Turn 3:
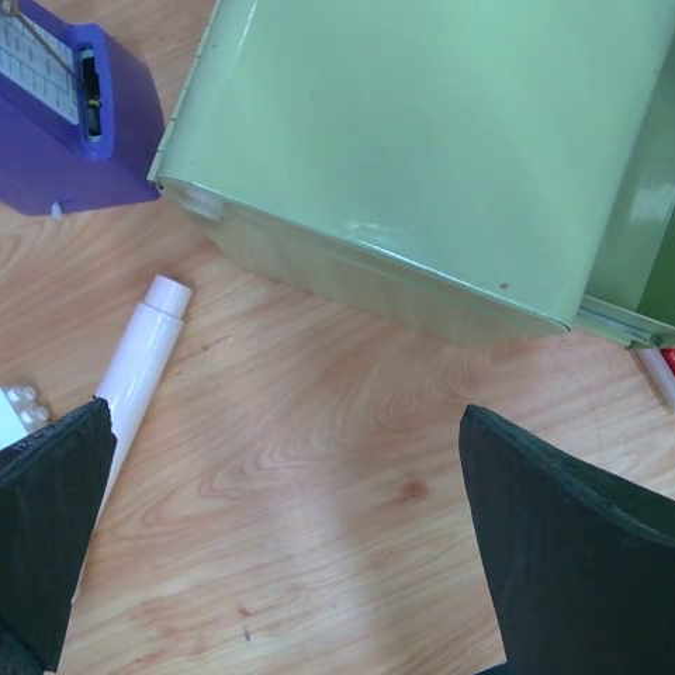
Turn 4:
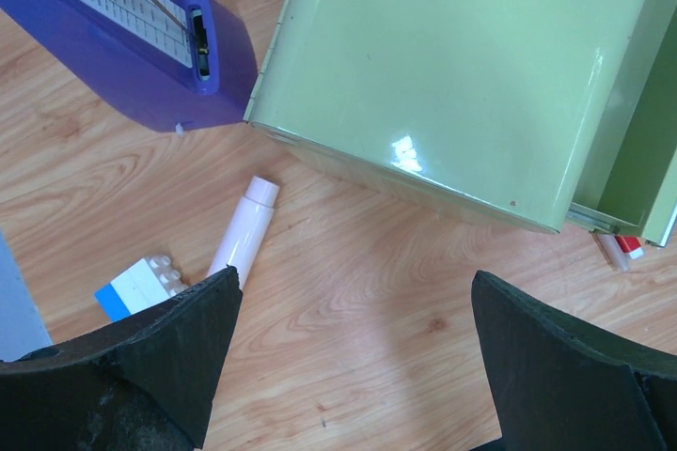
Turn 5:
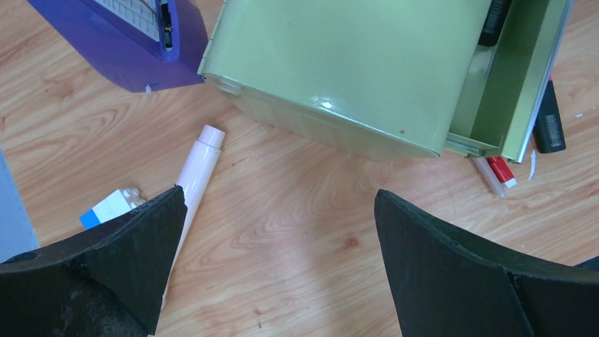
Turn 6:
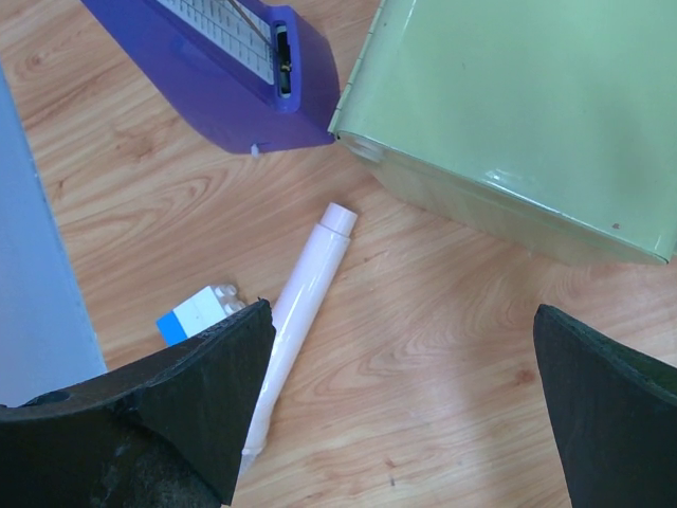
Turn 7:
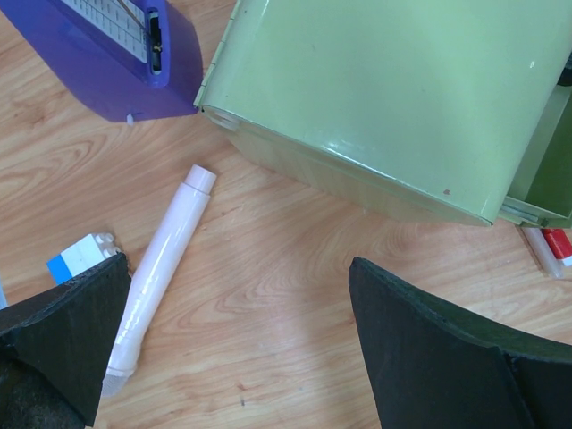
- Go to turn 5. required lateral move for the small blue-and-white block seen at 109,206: left
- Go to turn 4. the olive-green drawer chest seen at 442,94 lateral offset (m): right by 0.036
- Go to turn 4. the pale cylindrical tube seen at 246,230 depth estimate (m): 0.347
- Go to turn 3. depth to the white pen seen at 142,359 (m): 0.370
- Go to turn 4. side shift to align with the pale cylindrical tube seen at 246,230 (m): left by 0.095
